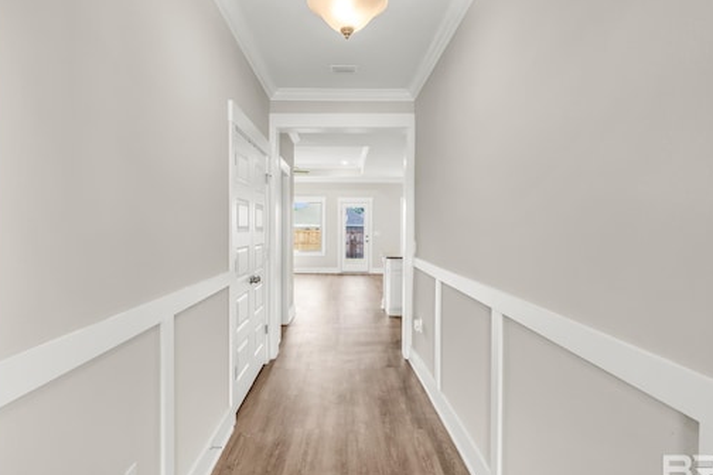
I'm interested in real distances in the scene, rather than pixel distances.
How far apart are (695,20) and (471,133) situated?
1431 millimetres

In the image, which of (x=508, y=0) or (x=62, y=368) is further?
(x=508, y=0)

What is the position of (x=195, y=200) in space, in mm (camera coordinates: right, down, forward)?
(-748, -174, 1981)

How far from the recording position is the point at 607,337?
3.68 ft

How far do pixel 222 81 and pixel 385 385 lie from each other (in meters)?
2.45

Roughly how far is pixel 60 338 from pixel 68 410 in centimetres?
20

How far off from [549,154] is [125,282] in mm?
1429

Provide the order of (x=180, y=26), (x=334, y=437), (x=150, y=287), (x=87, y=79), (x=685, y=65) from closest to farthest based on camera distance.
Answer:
(x=685, y=65)
(x=87, y=79)
(x=150, y=287)
(x=180, y=26)
(x=334, y=437)

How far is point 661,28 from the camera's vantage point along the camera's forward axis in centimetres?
95

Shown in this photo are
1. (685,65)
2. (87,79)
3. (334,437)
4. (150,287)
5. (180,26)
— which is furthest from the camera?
(334,437)

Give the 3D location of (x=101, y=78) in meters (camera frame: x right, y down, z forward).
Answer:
(-0.71, -0.44, 1.18)

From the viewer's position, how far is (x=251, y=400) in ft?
10.0

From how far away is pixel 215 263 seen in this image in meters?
2.28

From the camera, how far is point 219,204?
7.71 ft

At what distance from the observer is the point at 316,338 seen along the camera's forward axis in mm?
4710

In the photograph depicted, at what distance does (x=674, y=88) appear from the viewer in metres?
0.92

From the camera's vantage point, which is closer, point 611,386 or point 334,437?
point 611,386

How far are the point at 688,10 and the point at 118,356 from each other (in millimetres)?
1663

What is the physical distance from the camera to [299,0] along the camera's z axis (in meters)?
2.44

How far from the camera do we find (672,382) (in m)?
0.92

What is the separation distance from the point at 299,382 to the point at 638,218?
2894 mm

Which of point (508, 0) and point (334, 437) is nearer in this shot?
point (508, 0)

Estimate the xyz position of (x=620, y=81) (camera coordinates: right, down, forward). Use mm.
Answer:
(647, -384, 1083)
